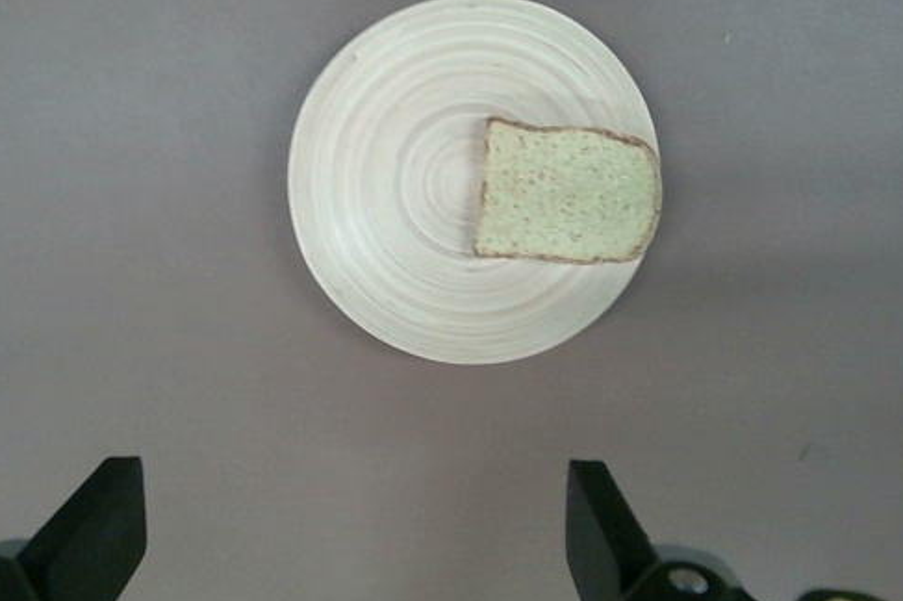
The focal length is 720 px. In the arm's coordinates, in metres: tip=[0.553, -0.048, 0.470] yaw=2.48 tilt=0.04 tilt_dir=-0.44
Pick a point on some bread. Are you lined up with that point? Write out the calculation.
Bread: at (570, 193)
Going straight down, the gripper lands at: (412, 251)
Offset right in the image ≈ 0.128 m
Offset up in the image ≈ 0.049 m
Image right, in the arm's axes = (cos(yaw), sin(yaw)) = (cos(2.48), sin(2.48)) = (-0.789, 0.614)
Image up, in the arm's axes = (-sin(yaw), cos(yaw)) = (-0.614, -0.789)
Move = offset right × image right + offset up × image up = 0.128 × (-0.789, 0.614) + 0.049 × (-0.614, -0.789) = (-0.131, 0.040) m
Goal = tip + move = (0.553, -0.048) + (-0.131, 0.040) = (0.422, -0.008) m
Distance to move = √((-0.131)² + 0.040²) = 0.137 m
Lined up (within 0.02 m)? 0.137 ≥ 0.02, so no
